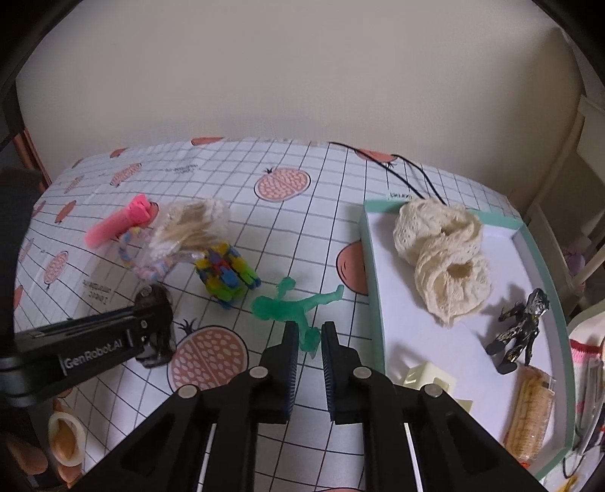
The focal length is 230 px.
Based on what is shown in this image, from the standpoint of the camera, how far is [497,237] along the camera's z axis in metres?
0.215

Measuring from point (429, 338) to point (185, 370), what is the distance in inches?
7.44

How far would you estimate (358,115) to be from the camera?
30.9 cm

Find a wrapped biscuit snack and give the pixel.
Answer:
(529,413)

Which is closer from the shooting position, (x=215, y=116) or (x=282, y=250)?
(x=282, y=250)

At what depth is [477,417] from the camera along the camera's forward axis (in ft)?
0.377

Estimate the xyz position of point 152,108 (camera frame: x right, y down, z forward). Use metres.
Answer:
(-0.331, -0.340, 0.329)

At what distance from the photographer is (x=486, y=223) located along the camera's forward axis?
0.209 m

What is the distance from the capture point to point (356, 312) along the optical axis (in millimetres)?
175

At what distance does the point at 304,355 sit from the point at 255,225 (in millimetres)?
134

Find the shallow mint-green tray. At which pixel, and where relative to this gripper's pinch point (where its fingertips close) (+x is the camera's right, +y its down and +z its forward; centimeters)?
(373, 265), offset (4.7, -3.7, 3.6)

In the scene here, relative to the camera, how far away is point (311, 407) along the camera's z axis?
13.6 cm

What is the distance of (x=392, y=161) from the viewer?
0.983 ft

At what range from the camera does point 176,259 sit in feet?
0.606

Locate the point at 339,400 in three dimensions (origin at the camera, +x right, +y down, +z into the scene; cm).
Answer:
(1.1, 4.6, 7.0)

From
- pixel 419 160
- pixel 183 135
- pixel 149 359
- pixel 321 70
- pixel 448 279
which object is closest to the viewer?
pixel 149 359

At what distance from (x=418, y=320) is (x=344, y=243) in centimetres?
9.6

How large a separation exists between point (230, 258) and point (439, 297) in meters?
0.164

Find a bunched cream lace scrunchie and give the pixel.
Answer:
(442, 261)

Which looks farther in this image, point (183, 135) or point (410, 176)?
point (183, 135)
